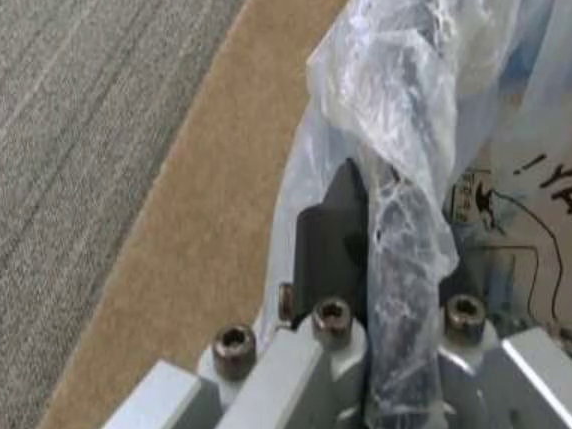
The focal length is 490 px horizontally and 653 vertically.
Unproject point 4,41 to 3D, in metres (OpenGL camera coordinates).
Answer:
(-0.339, 0.158, -0.611)

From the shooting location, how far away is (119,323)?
0.50m

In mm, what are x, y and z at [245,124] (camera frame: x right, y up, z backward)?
(-48, 85, -617)

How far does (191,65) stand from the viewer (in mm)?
640

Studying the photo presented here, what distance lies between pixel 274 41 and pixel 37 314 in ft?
1.26

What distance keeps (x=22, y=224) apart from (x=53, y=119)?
0.10 m

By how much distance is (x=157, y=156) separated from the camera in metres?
0.58

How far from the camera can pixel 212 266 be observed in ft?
1.77

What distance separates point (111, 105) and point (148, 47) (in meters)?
0.08

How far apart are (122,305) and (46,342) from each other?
7.2 centimetres

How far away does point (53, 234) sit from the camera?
0.53 m

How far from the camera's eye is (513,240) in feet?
0.82

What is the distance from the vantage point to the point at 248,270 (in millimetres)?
543

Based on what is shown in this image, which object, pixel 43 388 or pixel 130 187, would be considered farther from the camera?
pixel 130 187

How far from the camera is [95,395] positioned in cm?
47.3

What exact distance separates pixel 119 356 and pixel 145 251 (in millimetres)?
88

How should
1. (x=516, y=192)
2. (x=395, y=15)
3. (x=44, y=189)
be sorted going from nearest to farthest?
(x=395, y=15)
(x=516, y=192)
(x=44, y=189)

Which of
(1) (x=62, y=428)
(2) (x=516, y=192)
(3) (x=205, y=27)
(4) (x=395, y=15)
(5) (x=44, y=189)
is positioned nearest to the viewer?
(4) (x=395, y=15)

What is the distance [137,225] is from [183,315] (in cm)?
9.4

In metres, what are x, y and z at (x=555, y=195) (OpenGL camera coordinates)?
(0.132, 0.007, -0.229)

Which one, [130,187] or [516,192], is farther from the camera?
[130,187]

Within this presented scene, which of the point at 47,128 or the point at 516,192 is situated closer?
the point at 516,192

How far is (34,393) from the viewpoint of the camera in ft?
1.54
